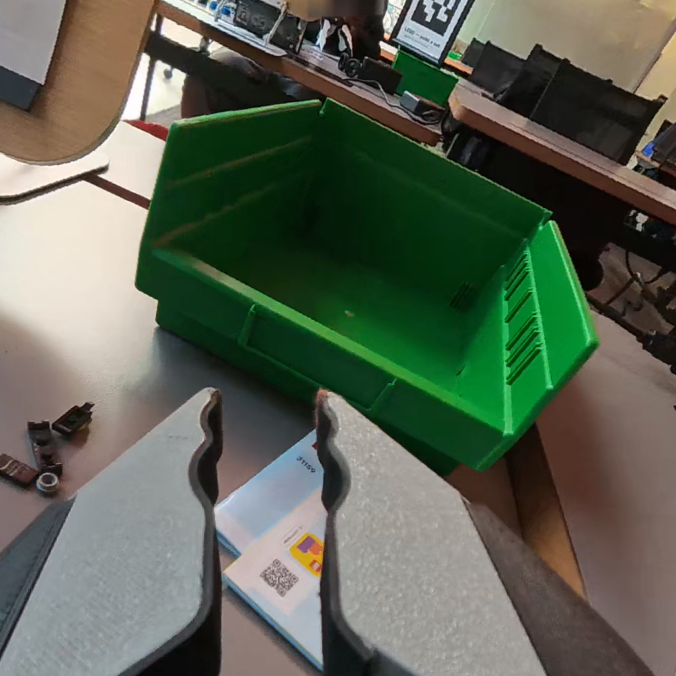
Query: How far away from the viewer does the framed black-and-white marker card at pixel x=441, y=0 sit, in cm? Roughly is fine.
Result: 225 centimeters.
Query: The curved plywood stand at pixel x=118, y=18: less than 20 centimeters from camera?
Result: No.
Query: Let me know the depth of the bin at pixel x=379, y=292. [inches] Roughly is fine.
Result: 19 inches.
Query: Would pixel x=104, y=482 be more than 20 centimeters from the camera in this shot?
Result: No.
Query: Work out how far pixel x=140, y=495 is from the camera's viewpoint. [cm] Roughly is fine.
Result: 9 centimeters.
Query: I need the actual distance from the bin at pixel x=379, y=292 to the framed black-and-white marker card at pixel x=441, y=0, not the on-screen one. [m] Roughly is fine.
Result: 2.10 meters.
